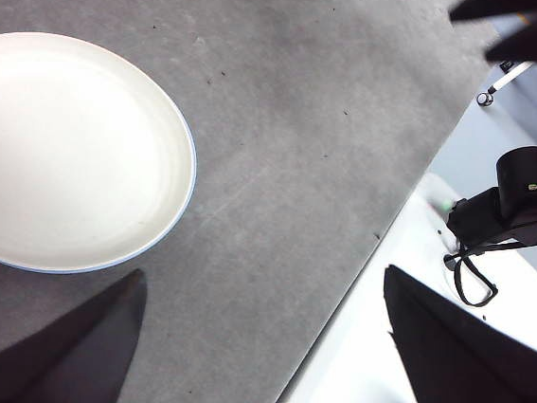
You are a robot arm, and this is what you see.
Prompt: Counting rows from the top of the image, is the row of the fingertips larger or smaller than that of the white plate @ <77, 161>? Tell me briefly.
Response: The row number is larger for the fingertips.

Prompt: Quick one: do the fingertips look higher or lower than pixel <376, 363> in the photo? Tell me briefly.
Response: The fingertips are higher in the photo.

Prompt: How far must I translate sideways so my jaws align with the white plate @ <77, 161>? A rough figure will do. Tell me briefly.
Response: It comes to 6 in left.

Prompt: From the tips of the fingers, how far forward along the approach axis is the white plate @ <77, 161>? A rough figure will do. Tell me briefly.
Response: 9 in from the fingertips.

